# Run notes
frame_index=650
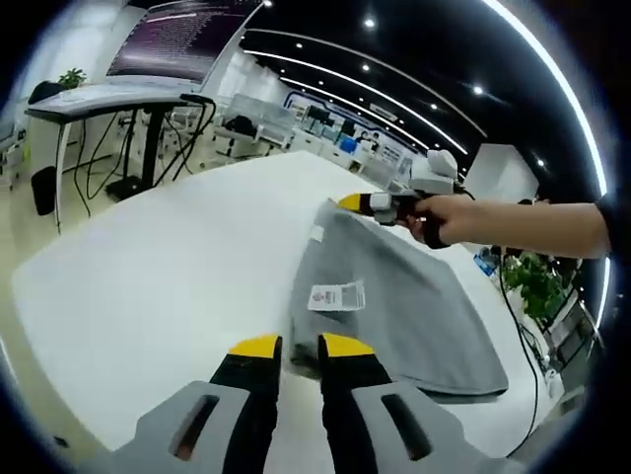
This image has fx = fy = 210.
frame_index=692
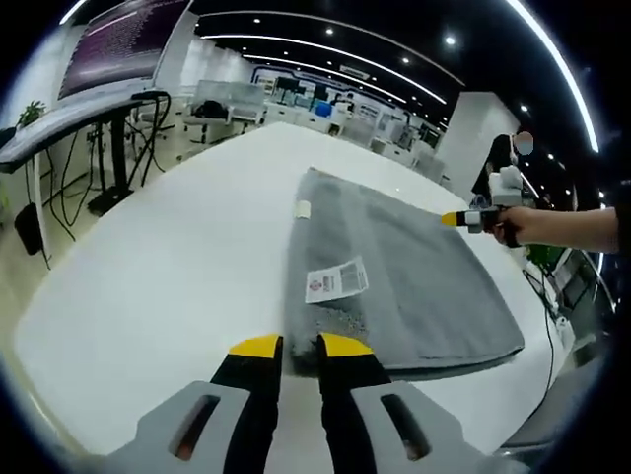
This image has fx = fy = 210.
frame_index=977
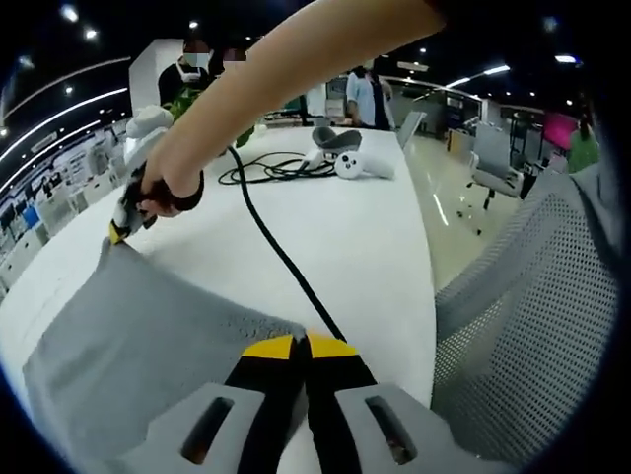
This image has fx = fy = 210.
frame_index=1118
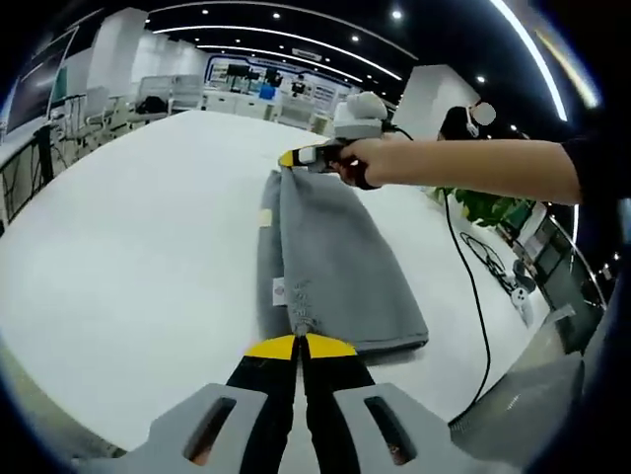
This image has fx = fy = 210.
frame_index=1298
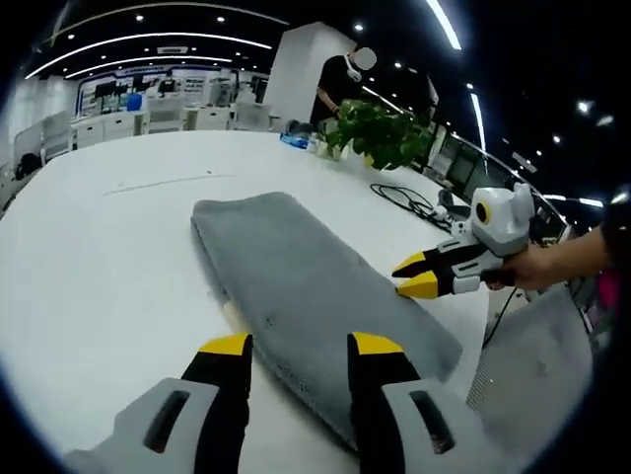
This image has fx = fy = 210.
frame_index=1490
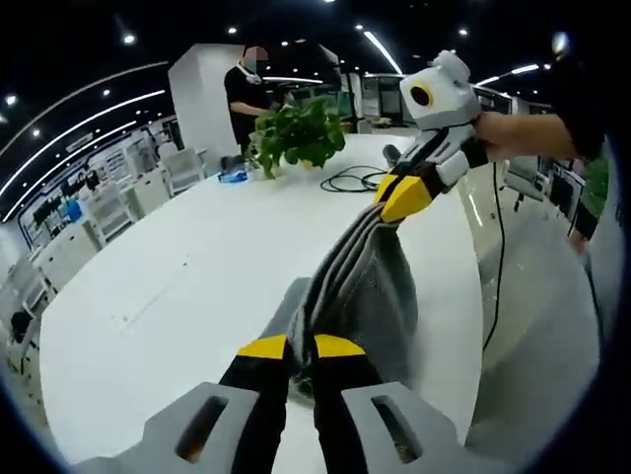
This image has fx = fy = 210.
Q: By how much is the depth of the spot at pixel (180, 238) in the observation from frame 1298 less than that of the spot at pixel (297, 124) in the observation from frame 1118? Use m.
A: 2.222 metres
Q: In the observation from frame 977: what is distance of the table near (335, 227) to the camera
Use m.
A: 0.288 metres
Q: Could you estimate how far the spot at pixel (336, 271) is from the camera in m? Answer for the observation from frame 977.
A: 0.221 metres
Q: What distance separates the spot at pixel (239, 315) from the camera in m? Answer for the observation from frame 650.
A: 0.144 metres
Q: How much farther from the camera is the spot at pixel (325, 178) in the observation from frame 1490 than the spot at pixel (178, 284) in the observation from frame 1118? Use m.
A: 0.584 metres
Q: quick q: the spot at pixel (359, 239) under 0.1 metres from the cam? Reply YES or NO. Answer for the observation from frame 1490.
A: NO
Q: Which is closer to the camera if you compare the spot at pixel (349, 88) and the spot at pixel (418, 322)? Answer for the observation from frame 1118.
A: the spot at pixel (418, 322)
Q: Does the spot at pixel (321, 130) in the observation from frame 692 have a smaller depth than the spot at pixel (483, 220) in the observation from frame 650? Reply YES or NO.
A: NO
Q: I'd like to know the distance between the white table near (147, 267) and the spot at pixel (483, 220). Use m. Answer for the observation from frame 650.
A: 0.346 metres
